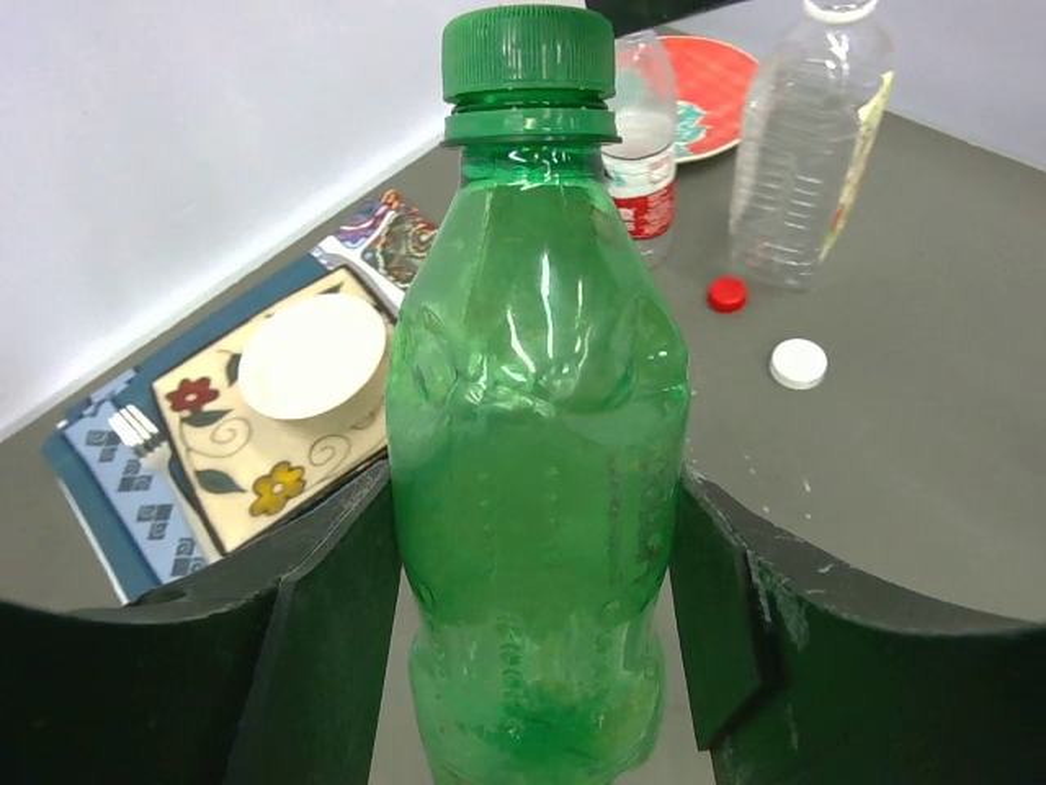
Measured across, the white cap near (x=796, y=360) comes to 4.2 cm.
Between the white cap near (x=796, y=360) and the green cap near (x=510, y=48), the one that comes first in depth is the green cap.
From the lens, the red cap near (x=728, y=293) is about 53.3 cm away.
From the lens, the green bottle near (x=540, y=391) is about 10.2 cm away.
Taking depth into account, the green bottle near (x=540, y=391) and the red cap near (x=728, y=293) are 46.9 cm apart.
